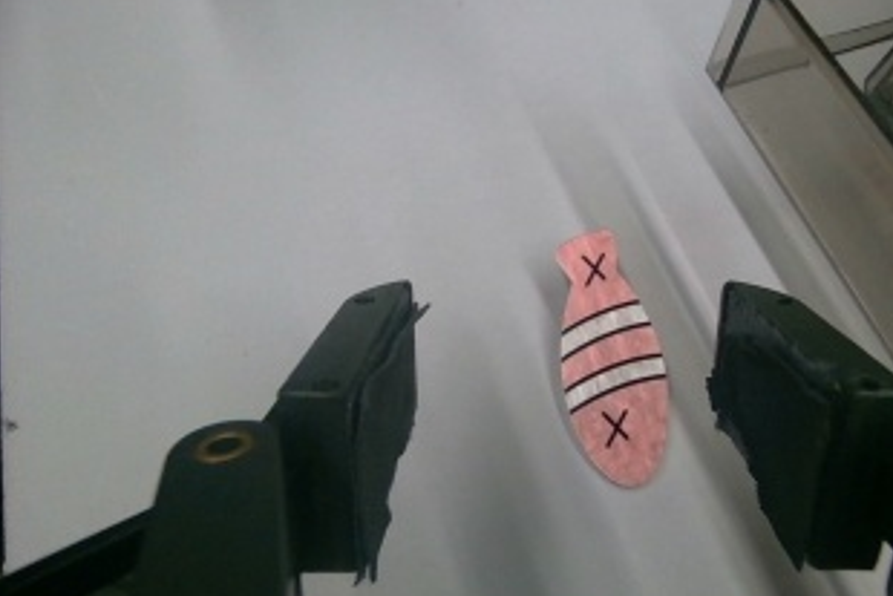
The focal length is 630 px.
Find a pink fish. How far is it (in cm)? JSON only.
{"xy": [615, 375], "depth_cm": 13.9}
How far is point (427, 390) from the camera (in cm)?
14.0
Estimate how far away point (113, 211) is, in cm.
15.2
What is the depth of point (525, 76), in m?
0.184
